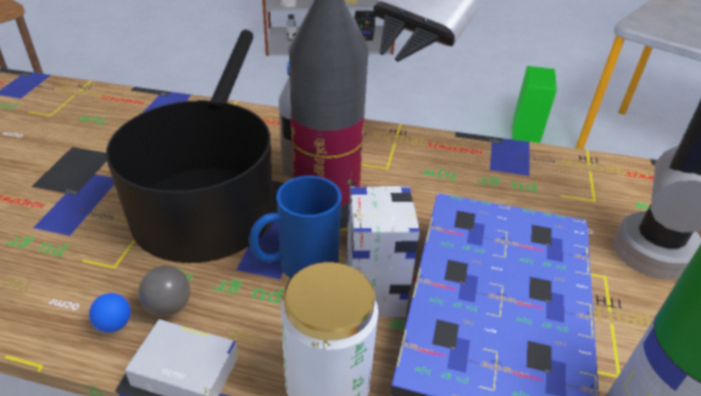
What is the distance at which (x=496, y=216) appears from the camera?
0.691 m

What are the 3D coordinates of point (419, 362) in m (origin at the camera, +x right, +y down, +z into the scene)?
(0.063, 0.152, 0.527)

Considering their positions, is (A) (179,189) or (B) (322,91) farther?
(A) (179,189)

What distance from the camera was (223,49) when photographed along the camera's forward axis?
8.629ft

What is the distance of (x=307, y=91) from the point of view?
62.1 centimetres

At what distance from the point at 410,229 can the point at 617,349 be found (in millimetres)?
267

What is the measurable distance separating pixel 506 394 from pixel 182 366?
0.998 ft

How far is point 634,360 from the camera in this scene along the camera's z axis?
1.559 feet

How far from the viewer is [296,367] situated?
49.4 cm

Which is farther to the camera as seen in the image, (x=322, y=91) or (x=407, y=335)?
(x=322, y=91)

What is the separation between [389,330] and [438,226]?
0.136m

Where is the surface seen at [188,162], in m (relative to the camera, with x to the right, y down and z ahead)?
(-0.237, -0.052, 0.819)

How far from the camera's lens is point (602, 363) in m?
0.607

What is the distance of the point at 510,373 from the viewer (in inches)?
20.59

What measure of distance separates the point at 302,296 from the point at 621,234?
1.455 ft

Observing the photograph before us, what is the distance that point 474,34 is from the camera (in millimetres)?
2816

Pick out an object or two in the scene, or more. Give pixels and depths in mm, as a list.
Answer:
- ball (163, 291): 590 mm
- bottle (328, 90): 614 mm
- box (502, 334): 557 mm
- jar (328, 339): 458 mm
